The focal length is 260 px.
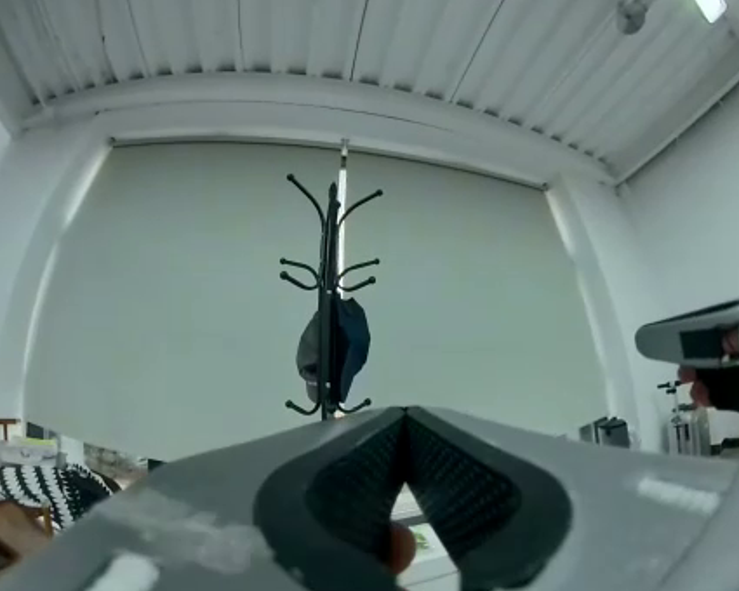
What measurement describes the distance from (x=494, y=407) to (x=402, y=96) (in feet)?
6.540

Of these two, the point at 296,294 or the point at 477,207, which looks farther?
the point at 477,207

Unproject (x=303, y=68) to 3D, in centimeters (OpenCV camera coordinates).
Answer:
(-46.2, -145.0, 132.7)

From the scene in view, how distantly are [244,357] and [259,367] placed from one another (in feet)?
0.276

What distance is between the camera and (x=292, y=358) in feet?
3.732

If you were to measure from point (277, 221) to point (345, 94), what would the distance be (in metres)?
0.927

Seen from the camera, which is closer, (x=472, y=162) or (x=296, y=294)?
(x=296, y=294)

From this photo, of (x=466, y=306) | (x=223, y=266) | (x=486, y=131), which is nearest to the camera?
(x=223, y=266)

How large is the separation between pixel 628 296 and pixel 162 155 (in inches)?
132.53

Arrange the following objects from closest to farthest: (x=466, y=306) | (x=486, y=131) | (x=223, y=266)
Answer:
(x=223, y=266) → (x=466, y=306) → (x=486, y=131)

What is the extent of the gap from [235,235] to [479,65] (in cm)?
182.4

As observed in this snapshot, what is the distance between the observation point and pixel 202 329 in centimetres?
110.2

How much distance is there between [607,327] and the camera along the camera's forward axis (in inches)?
53.48

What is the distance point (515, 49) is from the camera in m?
1.079

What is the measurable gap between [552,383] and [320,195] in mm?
1745

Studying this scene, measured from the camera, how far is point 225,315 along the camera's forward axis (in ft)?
3.752

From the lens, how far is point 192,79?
123.6 centimetres

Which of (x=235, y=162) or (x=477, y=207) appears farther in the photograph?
(x=477, y=207)

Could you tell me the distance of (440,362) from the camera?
1.236 metres

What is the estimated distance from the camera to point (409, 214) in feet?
4.918

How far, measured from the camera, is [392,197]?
1.519m

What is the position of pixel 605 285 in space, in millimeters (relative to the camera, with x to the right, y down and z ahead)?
(1600, -37, 1376)

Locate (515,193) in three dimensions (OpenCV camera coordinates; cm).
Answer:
(113.9, -79.2, 176.5)
